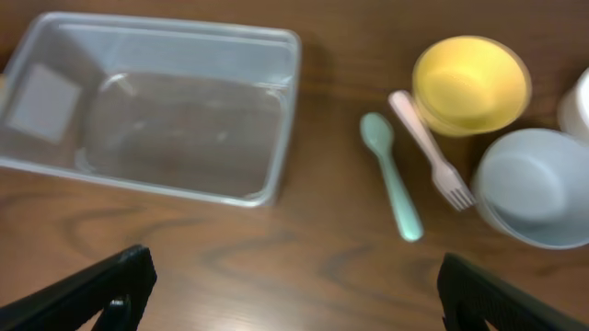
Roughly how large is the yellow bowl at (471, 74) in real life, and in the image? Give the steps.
Physical size ≈ 12.3 cm
Edge pixels: (414, 92), (528, 76)
Size in the image = √((528 - 414)² + (92 - 76)²) = 115 px
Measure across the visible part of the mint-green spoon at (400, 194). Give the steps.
Physical size ≈ 15.9 cm
Edge pixels: (369, 113), (418, 239)
Size in the image = √((418 - 369)² + (239 - 113)²) = 135 px
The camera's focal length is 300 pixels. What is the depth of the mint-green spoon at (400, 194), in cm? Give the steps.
Distance = focal length × physical size / size in the image = 300 × 15.9 / 135 = 35.3 cm
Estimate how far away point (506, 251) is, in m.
0.32
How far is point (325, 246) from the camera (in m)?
0.34
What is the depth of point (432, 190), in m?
0.34
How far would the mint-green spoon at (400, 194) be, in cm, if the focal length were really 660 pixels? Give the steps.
Distance = focal length × physical size / size in the image = 660 × 15.9 / 135 = 77.7 cm
